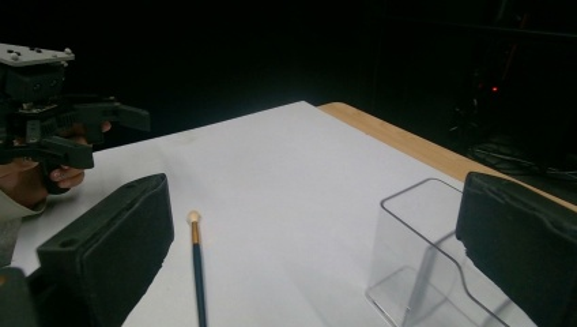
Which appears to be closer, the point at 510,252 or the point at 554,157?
the point at 510,252

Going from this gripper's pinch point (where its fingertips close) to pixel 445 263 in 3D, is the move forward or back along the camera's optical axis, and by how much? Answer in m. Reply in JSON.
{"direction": "forward", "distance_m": 0.056}

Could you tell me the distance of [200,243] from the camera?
31.5 centimetres

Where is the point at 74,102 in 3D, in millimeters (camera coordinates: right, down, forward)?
(-243, -69, 334)

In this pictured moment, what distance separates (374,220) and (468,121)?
1.662 m

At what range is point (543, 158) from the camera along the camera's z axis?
1.449 metres

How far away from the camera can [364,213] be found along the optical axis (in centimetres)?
34.7

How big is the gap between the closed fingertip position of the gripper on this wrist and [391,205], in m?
0.121

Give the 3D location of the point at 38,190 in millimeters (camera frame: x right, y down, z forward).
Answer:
(-290, 31, 341)

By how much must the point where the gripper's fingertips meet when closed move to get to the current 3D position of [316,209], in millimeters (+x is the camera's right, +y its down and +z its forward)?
(25, 48, 243)

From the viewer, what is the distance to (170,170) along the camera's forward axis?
437 mm

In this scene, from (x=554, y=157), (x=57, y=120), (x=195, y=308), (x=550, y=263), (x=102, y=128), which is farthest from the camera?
(x=554, y=157)

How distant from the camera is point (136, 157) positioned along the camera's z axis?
472 mm

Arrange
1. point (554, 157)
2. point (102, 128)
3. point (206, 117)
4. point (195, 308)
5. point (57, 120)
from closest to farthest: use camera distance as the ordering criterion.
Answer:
point (195, 308)
point (57, 120)
point (102, 128)
point (206, 117)
point (554, 157)

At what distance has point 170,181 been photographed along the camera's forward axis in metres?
0.415

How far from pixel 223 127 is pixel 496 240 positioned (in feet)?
1.706

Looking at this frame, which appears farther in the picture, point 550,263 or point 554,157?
point 554,157

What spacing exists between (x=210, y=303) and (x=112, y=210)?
0.728 feet

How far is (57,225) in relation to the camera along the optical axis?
1.126 feet

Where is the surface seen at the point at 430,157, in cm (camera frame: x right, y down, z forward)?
(23.2, -1.0, 48.1)

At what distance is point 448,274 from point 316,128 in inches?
15.68

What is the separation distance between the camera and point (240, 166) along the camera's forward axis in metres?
0.441

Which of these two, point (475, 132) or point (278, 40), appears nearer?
point (278, 40)

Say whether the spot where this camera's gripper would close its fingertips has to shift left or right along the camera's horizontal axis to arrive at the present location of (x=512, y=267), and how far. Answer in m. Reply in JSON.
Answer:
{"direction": "right", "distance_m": 0.046}

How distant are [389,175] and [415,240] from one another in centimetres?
23.8

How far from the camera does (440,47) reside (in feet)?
4.535

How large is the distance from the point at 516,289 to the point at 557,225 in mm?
20
